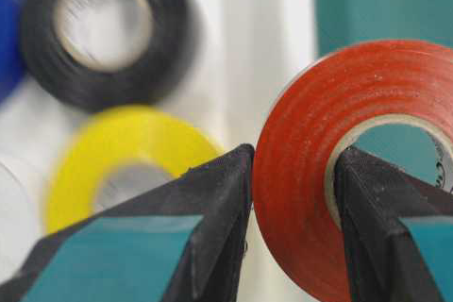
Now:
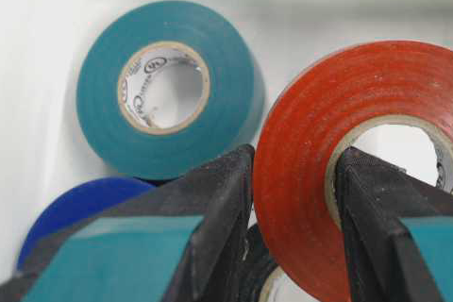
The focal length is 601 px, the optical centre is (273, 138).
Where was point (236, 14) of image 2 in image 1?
out of view
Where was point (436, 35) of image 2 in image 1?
out of view
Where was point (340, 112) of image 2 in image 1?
moved
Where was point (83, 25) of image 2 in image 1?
out of view
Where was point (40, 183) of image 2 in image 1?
out of view
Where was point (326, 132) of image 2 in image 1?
moved
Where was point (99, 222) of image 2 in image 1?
on the gripper
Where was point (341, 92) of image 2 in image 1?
moved
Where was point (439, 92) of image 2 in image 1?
moved
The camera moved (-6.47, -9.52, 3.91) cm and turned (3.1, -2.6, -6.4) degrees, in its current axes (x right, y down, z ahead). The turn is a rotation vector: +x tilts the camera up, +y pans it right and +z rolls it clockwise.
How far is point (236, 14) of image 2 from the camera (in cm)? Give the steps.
Same point in image 1: out of view, so can't triangulate
Estimated depth ~ 24.7 cm
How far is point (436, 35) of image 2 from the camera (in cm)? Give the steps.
Same point in image 1: out of view, so can't triangulate
Estimated depth ~ 23.5 cm
